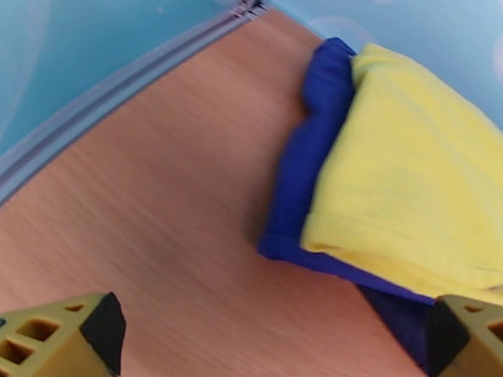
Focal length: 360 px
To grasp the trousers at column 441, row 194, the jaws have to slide right.
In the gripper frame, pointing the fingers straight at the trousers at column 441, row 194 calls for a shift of 5 inches right and 3 inches down.
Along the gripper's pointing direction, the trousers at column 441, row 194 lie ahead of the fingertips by 6 inches.
